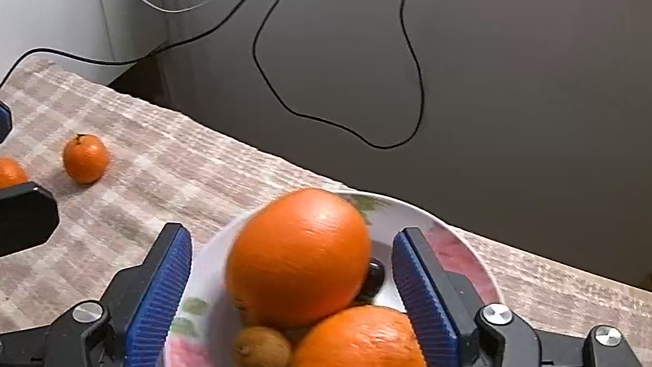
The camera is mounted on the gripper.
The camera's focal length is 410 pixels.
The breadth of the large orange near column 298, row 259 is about 7.2 cm.
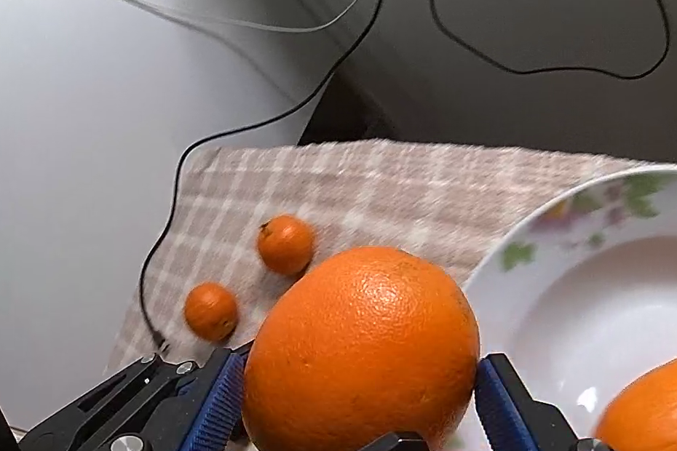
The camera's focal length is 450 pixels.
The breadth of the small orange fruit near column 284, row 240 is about 3.6 cm.
